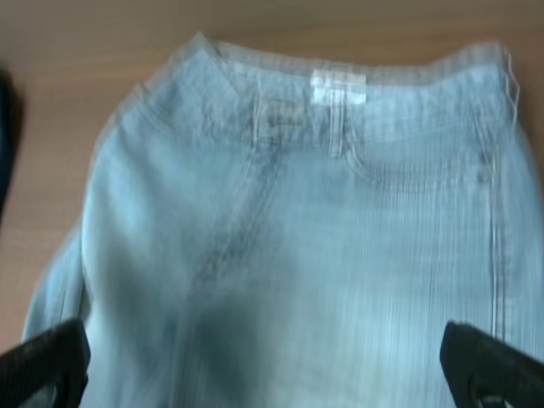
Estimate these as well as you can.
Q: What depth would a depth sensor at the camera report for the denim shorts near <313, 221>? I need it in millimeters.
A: 316 millimeters.
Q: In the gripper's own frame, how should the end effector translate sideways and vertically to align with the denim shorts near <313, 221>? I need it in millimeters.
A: Right: 33 millimeters and down: 75 millimeters.
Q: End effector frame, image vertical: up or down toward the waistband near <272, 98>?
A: Up.
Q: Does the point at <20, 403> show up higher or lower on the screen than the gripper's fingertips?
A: Lower.
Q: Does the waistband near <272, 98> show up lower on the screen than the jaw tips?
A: No.
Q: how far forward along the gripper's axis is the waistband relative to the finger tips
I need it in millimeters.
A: 309 millimeters.
